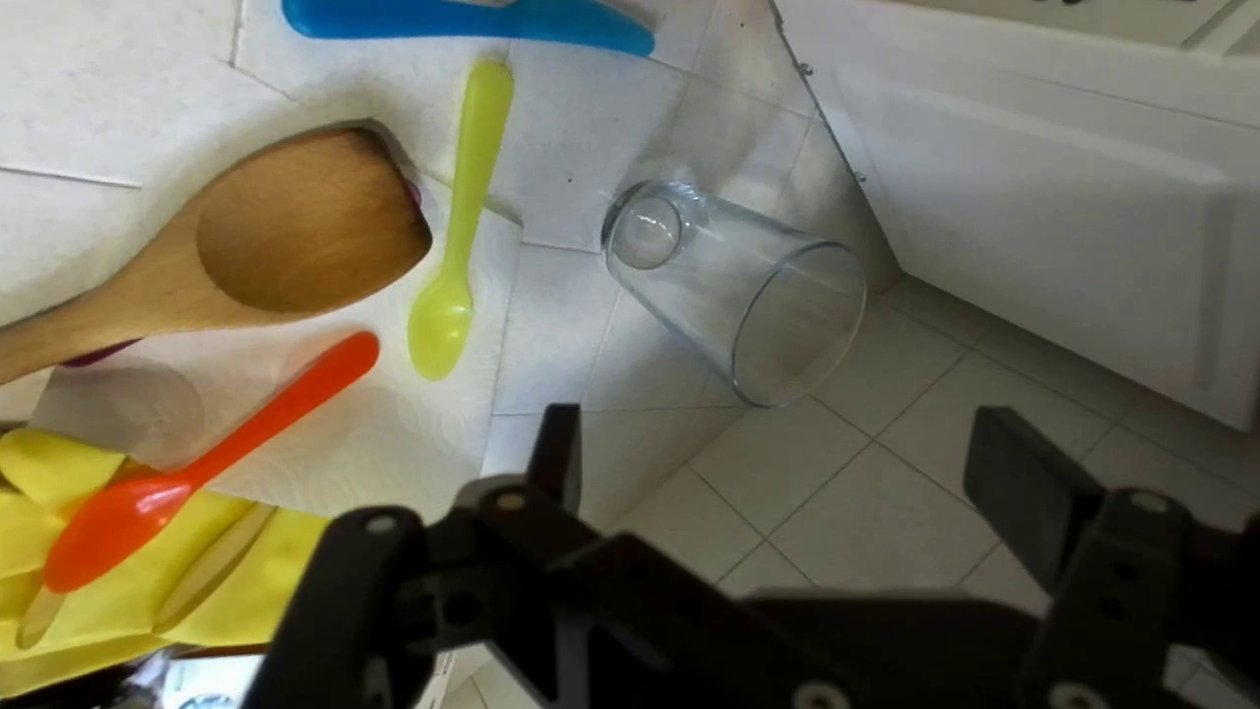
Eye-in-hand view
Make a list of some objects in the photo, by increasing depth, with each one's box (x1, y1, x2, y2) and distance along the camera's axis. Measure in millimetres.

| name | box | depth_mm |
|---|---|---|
| yellow cloth | [0, 429, 327, 698] | 261 |
| red plastic spoon | [43, 332, 379, 594] | 281 |
| wooden spoon | [0, 125, 431, 384] | 299 |
| white cabinet | [793, 32, 1260, 427] | 334 |
| clear drinking glass | [601, 181, 866, 407] | 356 |
| yellow-green plastic spoon | [409, 61, 514, 380] | 363 |
| white paper towel | [32, 178, 521, 523] | 372 |

